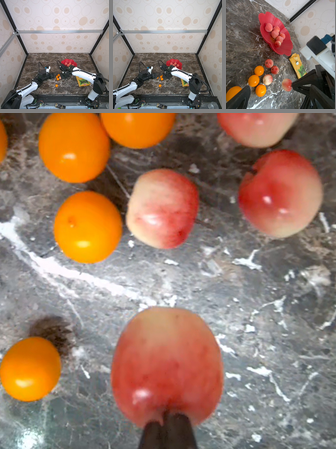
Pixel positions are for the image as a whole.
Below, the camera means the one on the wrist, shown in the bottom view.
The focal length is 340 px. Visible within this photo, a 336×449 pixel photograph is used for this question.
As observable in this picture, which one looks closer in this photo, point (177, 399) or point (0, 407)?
point (177, 399)

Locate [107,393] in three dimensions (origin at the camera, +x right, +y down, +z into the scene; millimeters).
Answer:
(-38, 65, 225)

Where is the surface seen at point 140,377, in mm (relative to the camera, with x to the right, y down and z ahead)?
(-8, 25, 99)

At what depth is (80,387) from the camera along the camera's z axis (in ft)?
0.742

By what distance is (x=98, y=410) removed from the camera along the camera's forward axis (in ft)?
0.756

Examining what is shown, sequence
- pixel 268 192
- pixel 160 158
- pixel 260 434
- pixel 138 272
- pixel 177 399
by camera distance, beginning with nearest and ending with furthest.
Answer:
pixel 177 399
pixel 268 192
pixel 160 158
pixel 138 272
pixel 260 434

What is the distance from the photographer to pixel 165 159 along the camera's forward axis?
0.170 metres

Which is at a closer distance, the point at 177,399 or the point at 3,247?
the point at 177,399

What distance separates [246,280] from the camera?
0.610 feet

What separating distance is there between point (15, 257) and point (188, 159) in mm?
114

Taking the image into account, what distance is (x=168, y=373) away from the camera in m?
0.097

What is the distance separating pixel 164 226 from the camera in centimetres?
14.8

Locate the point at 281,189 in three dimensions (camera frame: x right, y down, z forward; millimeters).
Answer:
(46, -35, 137)

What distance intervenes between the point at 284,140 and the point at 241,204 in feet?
0.128

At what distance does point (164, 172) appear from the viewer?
0.150 metres

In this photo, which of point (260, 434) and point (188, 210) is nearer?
point (188, 210)

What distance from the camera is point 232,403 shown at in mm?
214

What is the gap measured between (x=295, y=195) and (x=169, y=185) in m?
0.052

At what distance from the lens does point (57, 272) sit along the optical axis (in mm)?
200

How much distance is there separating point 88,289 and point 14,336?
6.1 cm

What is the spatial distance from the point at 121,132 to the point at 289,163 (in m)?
0.072

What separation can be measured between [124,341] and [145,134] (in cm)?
8.5

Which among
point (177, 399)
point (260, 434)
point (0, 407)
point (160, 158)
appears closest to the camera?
point (177, 399)
